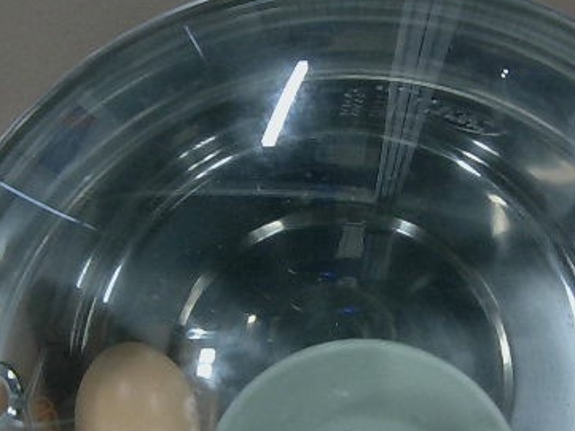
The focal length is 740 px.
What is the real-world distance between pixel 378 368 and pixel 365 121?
8.4 centimetres

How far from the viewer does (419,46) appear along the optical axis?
20.1 cm

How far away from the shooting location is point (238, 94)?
0.211 meters

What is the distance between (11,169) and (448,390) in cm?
12.5

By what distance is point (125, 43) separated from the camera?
196 millimetres

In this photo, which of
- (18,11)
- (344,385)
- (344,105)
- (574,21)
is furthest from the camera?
(18,11)

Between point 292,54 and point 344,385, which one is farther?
point 292,54

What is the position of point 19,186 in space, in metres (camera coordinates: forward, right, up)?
(0.200, -0.071, 0.008)

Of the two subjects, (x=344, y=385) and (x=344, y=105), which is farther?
(x=344, y=105)

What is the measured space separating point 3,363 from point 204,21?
109 mm

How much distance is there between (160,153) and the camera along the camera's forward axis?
8.52 inches

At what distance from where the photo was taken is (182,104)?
20.9 cm

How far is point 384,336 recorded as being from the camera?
0.816 ft

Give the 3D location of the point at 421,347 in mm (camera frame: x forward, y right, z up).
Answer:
(247, 45, -45)

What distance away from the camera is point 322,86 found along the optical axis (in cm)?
21.0

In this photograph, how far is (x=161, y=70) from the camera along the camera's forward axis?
20.2cm

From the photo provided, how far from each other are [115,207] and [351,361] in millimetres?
93

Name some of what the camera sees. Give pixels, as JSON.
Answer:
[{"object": "glass", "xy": [343, 99]}]
